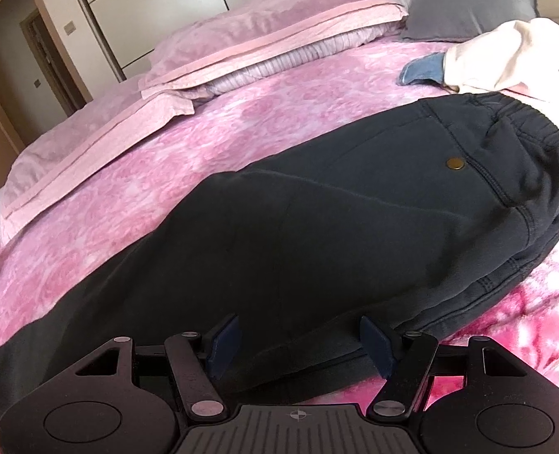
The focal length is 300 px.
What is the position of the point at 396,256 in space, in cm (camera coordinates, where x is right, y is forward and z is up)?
(7.4, 18.8, -1.8)

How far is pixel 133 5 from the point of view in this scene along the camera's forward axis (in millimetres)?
1550

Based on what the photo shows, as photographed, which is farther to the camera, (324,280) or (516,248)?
(324,280)

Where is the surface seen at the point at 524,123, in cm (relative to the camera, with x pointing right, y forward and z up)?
(22.0, 20.6, 10.0)

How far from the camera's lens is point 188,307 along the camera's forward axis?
0.741 ft

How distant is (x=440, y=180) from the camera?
0.713ft

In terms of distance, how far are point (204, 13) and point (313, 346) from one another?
2.243m

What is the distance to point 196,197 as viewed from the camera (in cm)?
30.9

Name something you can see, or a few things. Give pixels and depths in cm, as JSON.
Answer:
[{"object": "mottled pink floral bedspread", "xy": [224, 133], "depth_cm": 59.4}, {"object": "brass snap", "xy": [455, 162], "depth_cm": 22.4}]

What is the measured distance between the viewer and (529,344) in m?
0.130

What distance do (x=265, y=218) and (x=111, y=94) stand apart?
0.833 meters

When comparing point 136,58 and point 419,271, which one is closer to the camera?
point 419,271

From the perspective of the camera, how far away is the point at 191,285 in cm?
24.1

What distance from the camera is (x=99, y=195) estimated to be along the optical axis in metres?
0.632

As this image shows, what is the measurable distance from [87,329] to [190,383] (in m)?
0.259

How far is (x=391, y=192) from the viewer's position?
23.1cm

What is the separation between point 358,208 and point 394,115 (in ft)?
0.433

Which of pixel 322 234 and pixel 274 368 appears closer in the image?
pixel 274 368
